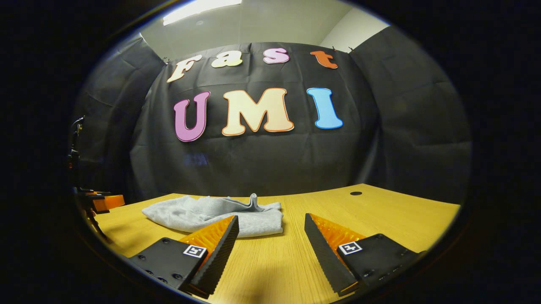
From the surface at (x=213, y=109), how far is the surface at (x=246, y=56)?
About 0.538 m
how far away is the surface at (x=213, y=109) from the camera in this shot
About 0.657 m
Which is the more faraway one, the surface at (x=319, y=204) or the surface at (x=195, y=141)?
The surface at (x=195, y=141)
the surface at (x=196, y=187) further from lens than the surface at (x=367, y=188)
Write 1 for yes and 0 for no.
1
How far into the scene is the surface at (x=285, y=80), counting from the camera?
About 0.690 m
